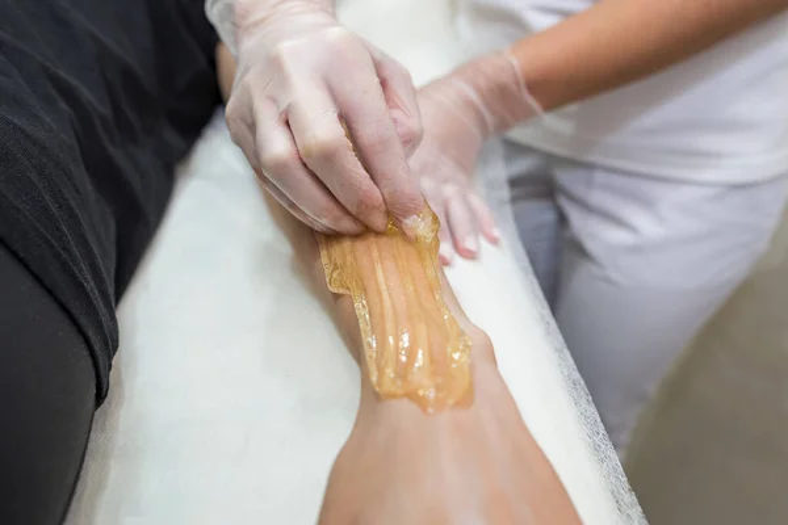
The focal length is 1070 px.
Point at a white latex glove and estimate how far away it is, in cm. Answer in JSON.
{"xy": [461, 146], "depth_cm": 87.3}
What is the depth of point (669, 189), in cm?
90.0
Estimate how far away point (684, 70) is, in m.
0.857
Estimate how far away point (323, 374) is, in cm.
73.2
